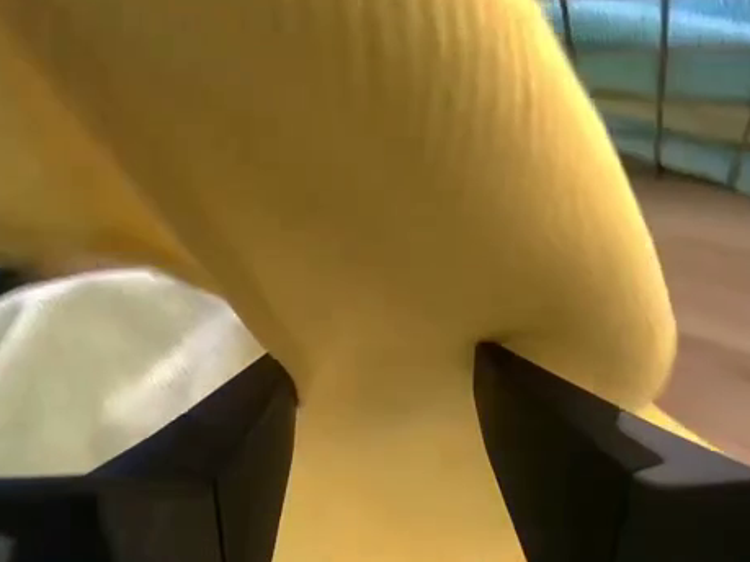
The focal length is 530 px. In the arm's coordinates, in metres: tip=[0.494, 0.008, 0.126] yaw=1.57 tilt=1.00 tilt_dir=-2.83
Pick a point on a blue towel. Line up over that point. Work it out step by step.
Blue towel: at (732, 15)
Spot straight below the gripper: (392, 364)
Gap right in the picture ~ 0.106 m
Gap up in the picture ~ 0.120 m
Picture right, in the arm's axes = (cos(yaw), sin(yaw)) = (cos(1.57), sin(1.57)) = (0.001, 1.000)
Picture up, in the arm's axes = (-sin(yaw), cos(yaw)) = (-1.000, 0.001)
Move = gap right * picture right + gap up * picture up = 0.106 * (0.001, 1.000) + 0.120 * (-1.000, 0.001) = (-0.120, 0.106) m
Target = tip + move = (0.494, 0.008) + (-0.120, 0.106) = (0.374, 0.114) m
Length of the move = sqrt((-0.120)**2 + 0.106**2) = 0.160 m
Lined up before the move (within 0.02 m)? 0.160 >= 0.02, so no
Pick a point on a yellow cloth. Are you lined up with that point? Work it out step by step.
Yellow cloth: at (319, 142)
Spot straight below the gripper: (392, 364)
Gap right in the picture ~ 0.008 m (measured in the arm's xy plane; from this camera angle, the point appears left of the landing spot)
Gap up in the picture ~ 0.013 m
Picture right, in the arm's axes = (cos(yaw), sin(yaw)) = (cos(1.57), sin(1.57)) = (0.001, 1.000)
Picture up, in the arm's axes = (-sin(yaw), cos(yaw)) = (-1.000, 0.001)
Move = gap right * picture right + gap up * picture up = 0.008 * (0.001, 1.000) + 0.013 * (-1.000, 0.001) = (-0.013, 0.008) m
Target = tip + move = (0.494, 0.008) + (-0.013, 0.008) = (0.481, 0.016) m
Length of the move = sqrt((-0.013)**2 + 0.008**2) = 0.015 m
Lined up (within 0.02 m)? 0.015 < 0.02, so yes
